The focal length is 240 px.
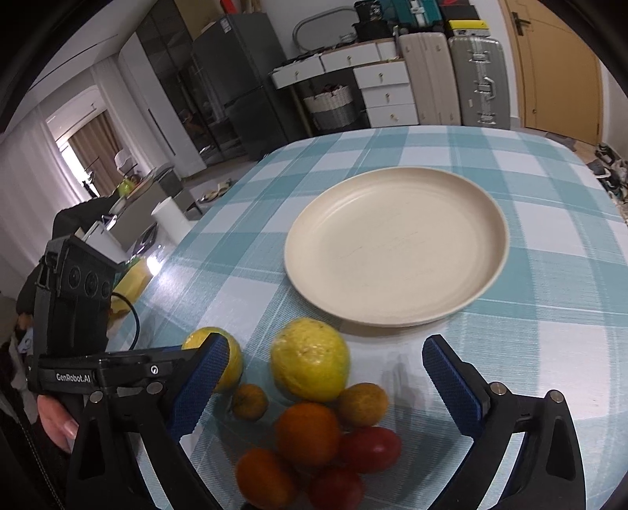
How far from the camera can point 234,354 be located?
0.505 ft

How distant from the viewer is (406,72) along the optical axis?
3.408 ft

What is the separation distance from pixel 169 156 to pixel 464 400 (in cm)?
358.2

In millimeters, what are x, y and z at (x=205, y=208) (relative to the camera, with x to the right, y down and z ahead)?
(-941, -492, 1681)

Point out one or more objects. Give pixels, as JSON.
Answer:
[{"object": "counter", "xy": [550, 220]}]

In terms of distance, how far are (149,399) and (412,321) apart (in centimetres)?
13.4

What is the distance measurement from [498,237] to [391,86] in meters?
1.56

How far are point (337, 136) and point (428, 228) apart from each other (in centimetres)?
37.8

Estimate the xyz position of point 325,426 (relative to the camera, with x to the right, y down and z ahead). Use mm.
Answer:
(0, 79, 106)

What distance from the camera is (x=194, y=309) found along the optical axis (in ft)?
0.81

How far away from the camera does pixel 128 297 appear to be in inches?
17.18

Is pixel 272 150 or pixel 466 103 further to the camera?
pixel 272 150

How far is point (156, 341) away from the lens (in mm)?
233

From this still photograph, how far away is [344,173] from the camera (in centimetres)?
33.9

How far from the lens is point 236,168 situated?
2166mm

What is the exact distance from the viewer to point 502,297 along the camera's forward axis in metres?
0.14

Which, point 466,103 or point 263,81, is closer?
point 466,103

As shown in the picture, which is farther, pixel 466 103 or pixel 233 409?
pixel 466 103
